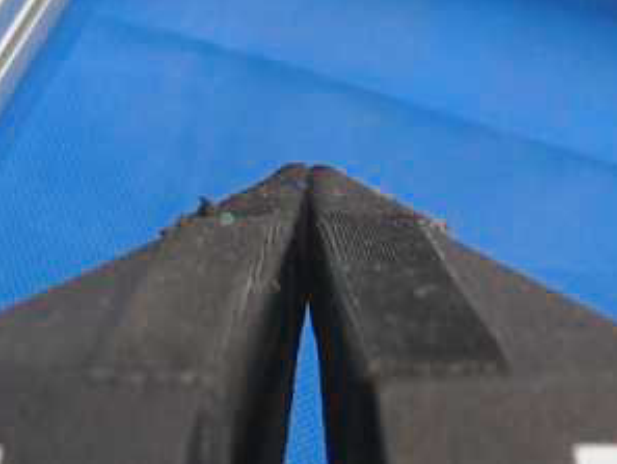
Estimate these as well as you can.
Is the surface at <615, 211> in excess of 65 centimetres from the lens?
no
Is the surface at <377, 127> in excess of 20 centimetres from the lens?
yes
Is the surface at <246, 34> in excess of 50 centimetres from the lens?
no
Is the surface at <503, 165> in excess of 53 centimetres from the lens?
no
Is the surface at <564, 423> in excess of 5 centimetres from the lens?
yes
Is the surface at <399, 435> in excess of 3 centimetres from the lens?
yes
